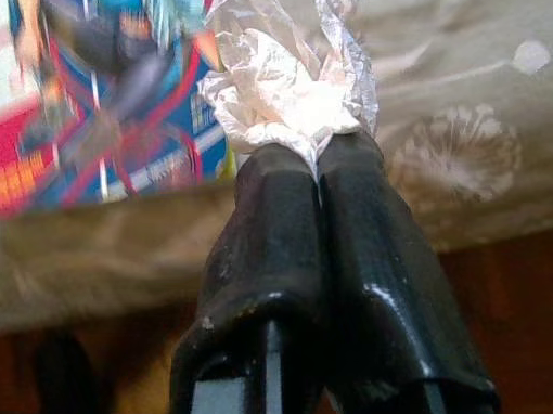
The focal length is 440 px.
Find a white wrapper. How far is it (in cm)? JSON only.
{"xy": [291, 92], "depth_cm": 10.4}
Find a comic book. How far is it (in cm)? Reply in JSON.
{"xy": [90, 47], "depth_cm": 23.5}
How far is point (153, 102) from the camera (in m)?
0.232
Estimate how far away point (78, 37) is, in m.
0.235
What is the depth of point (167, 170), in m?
0.234
